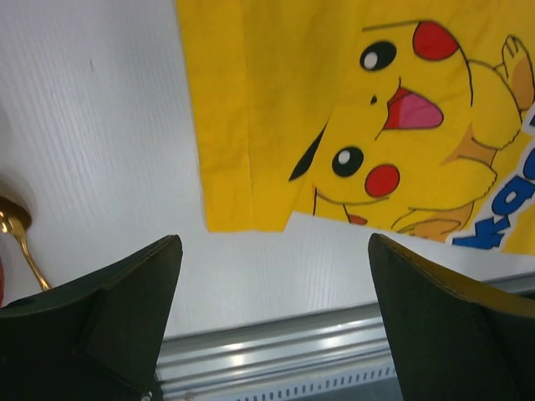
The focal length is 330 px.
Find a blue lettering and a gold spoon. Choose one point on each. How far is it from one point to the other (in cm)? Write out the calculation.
Blue lettering: pixel (487, 238), depth ≈ 35.5 cm
Gold spoon: pixel (15, 219), depth ≈ 25.2 cm
Gap in the image plane ≈ 43.8 cm
Depth gap = 35.5 − 25.2 = 10.3 cm
Distance = √(gap in the image plane² + depth gap²) = √(43.8² + 10.3²) = 45.0 cm
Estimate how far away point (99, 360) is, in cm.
8.1
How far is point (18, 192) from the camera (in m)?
0.249
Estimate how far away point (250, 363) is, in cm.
38.9
